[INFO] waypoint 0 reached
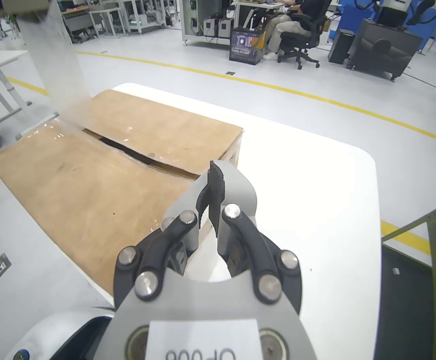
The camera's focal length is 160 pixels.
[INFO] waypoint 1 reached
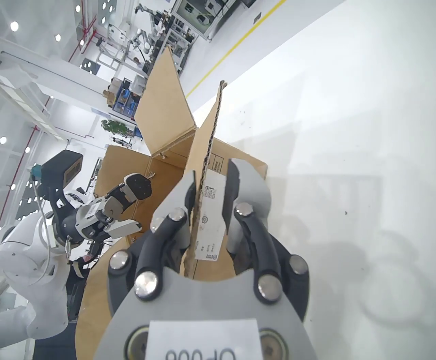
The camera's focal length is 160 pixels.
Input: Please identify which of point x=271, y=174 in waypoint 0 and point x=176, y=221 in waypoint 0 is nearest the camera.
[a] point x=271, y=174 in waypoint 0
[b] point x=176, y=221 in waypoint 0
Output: b
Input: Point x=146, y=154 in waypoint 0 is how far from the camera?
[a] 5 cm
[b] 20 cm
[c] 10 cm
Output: b
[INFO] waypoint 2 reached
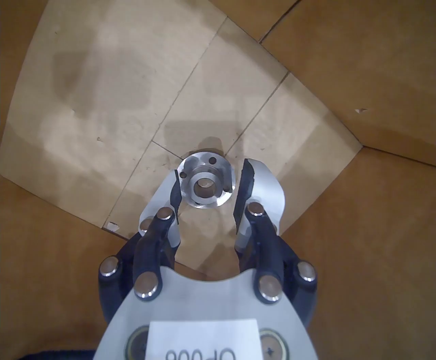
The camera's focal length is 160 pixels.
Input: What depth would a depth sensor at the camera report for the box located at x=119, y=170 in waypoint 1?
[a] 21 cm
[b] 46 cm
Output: b
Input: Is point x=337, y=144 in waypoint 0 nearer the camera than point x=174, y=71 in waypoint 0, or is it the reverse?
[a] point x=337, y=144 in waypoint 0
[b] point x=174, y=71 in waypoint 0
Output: a
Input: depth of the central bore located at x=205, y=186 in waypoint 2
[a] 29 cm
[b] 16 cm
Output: b
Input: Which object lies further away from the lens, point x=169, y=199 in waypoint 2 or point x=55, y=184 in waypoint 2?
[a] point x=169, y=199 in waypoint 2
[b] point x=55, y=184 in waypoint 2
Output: b
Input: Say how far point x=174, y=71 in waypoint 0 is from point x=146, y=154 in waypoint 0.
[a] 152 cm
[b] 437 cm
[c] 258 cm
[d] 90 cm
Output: c
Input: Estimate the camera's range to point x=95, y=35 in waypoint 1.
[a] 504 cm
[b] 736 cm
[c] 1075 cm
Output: a
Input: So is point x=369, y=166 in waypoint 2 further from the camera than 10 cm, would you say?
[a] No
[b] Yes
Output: b
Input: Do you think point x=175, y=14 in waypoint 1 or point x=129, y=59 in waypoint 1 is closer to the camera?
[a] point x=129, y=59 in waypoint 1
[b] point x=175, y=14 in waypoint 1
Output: b
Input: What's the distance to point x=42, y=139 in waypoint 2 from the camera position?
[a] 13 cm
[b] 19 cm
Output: a
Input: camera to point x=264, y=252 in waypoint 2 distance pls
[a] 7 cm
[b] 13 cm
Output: a
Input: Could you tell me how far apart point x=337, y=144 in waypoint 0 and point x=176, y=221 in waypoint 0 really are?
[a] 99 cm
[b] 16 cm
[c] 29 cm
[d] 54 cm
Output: d
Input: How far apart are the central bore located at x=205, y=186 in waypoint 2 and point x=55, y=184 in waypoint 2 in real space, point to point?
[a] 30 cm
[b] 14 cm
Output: b
